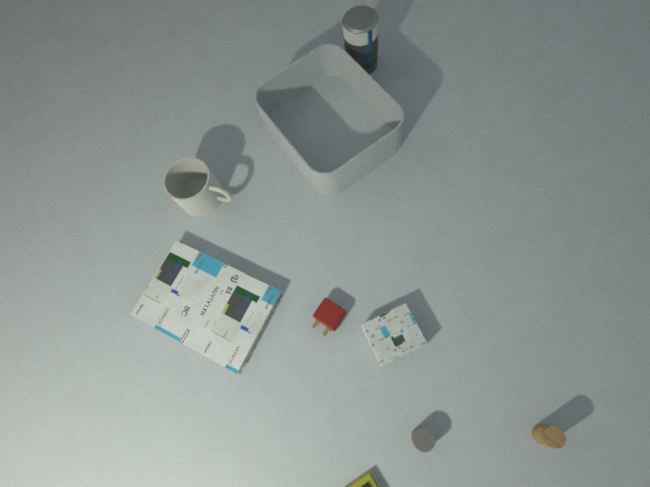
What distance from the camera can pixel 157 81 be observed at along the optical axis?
94.4 cm

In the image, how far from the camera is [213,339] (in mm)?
718

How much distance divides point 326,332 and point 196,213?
1.099ft

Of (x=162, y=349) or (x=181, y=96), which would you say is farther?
(x=181, y=96)

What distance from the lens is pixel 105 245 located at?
82.2 centimetres

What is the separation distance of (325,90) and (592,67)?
0.520 metres

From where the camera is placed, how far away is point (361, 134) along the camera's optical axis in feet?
2.753

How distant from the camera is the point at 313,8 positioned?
96.4 centimetres

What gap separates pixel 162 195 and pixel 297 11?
20.45 inches

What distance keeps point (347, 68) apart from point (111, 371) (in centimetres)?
71.3

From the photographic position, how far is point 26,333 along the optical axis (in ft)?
2.559

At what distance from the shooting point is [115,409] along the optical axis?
71.8cm

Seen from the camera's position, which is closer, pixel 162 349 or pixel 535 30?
pixel 162 349

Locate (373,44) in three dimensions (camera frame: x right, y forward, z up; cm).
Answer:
(9.3, 81.6, 37.9)

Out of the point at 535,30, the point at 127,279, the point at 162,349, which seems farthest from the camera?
the point at 535,30

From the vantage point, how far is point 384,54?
90.0 centimetres

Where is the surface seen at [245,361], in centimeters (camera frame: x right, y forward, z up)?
(-13.5, 71.7, -20.0)
